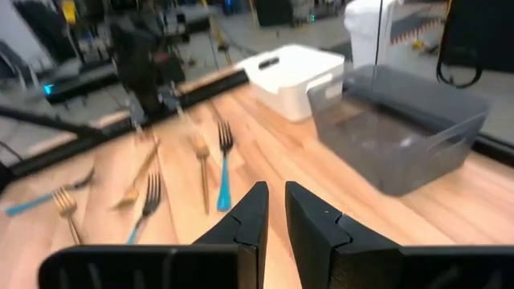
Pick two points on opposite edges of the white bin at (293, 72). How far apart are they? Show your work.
True span ≈ 16.1 cm
Opposite edges: (264, 103), (307, 46)
Span in the image = sqrt((307 - 264)^2 + (103 - 46)^2) = 71 px
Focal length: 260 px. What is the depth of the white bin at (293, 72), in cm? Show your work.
Depth = focal length * true span / span in the image = 260 * 16.1 / 71 = 59.0 cm
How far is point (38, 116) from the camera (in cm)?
55.6
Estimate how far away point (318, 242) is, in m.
0.07
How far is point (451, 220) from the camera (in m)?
0.27
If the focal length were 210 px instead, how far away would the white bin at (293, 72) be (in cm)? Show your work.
Depth = focal length * true span / span in the image = 210 * 16.1 / 71 = 47.6 cm
